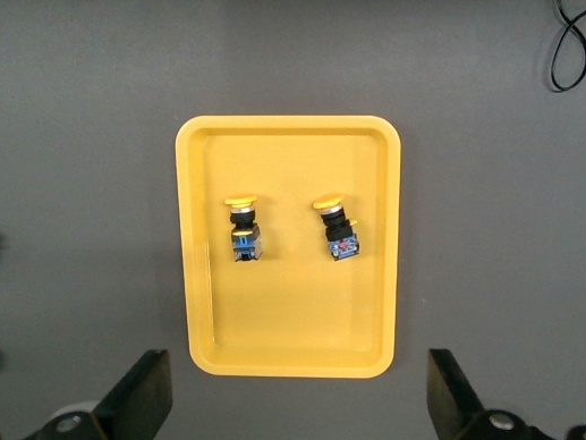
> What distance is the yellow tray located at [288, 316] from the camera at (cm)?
approximately 59.0 centimeters
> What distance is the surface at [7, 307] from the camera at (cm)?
approximately 63.3 centimeters
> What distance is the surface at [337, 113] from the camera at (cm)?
approximately 52.6 centimeters
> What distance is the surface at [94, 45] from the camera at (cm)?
approximately 54.1 centimeters
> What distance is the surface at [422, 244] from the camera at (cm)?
approximately 55.0 centimeters
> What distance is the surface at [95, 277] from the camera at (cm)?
approximately 60.9 centimeters
